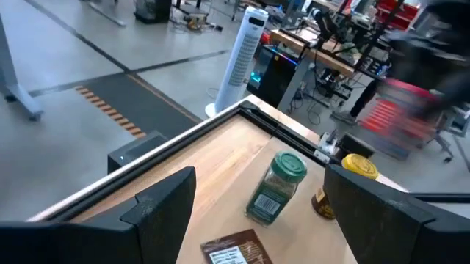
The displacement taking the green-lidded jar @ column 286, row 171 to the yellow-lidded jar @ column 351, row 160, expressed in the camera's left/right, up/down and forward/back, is 108 millimeters right, 5 millimeters up and 66 millimeters forward.
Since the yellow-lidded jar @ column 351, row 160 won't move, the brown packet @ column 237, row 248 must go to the right in the image to meet it.
